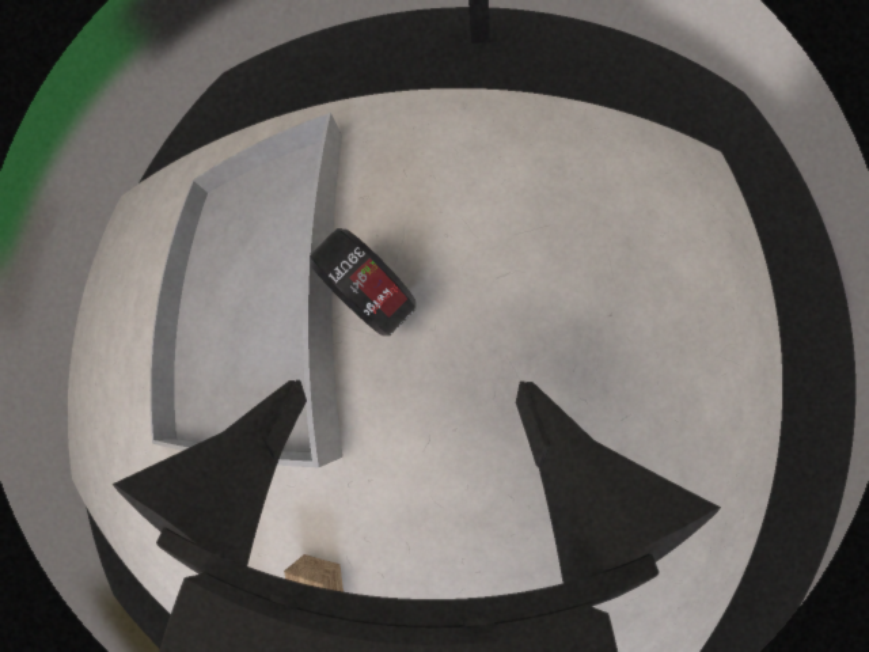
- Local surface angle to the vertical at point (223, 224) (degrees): 90
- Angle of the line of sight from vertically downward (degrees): 15
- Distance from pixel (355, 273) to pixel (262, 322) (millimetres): 156
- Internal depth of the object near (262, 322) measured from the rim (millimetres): 38
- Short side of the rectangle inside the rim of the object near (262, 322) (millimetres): 243
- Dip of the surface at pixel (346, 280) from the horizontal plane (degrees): 20
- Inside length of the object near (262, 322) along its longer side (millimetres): 373
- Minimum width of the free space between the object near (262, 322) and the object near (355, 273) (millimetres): 9
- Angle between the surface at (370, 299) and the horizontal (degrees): 45
